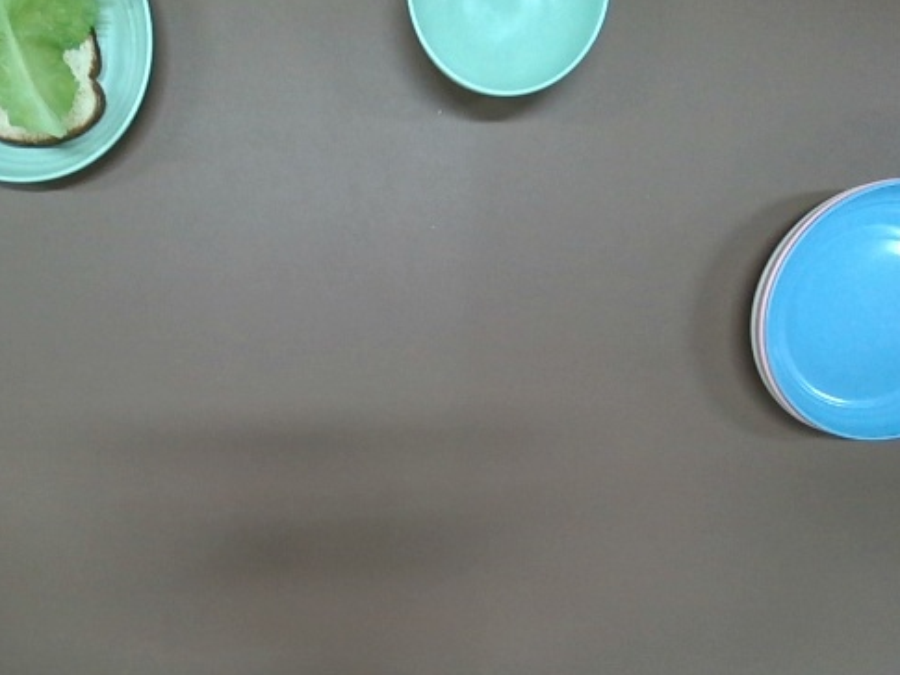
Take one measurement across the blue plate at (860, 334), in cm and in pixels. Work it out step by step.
Physical size ~ 19.7 cm
Opposite edges: (861, 188), (861, 438)
Size in the image = 438 - 188 = 250 px
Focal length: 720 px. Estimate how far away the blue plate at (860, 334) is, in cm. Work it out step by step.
Distance from the camera = focal length * physical size / size in the image = 720 * 19.7 / 250 = 56.7 cm
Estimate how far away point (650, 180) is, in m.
0.548
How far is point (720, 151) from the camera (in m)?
0.545
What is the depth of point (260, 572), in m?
0.614
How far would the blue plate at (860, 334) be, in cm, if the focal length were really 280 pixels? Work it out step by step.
Distance from the camera = focal length * physical size / size in the image = 280 * 19.7 / 250 = 22.1 cm
